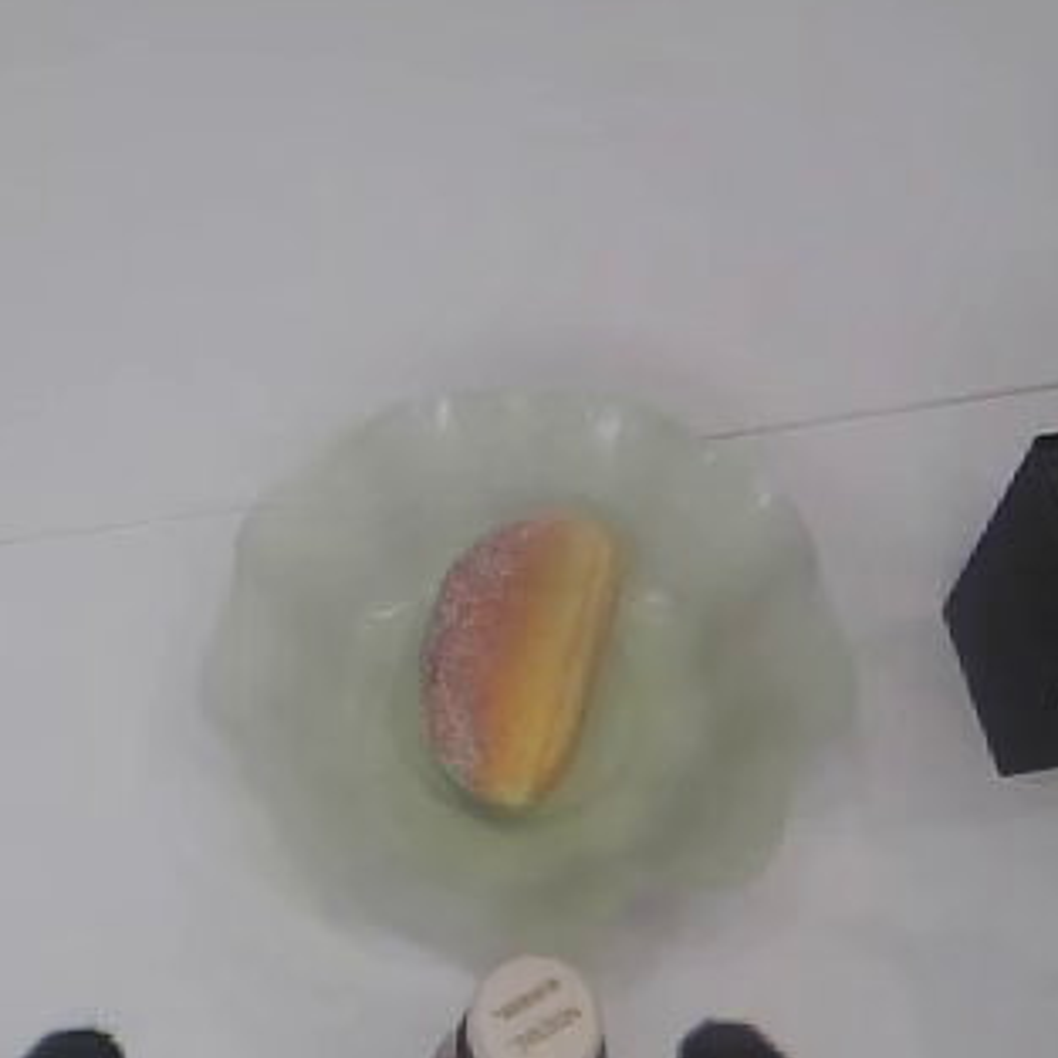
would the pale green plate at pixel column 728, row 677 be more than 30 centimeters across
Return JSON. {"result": false}
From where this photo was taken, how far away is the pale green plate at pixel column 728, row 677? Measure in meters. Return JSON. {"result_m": 0.596}
